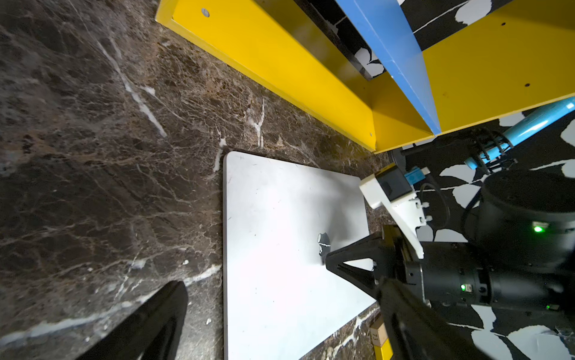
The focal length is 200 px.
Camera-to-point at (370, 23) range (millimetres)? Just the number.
204

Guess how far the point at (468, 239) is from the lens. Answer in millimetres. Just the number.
207

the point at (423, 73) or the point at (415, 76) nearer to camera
point at (415, 76)

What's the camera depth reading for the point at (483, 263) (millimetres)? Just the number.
180

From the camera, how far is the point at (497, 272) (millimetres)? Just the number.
172

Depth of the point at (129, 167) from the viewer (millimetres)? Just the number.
161

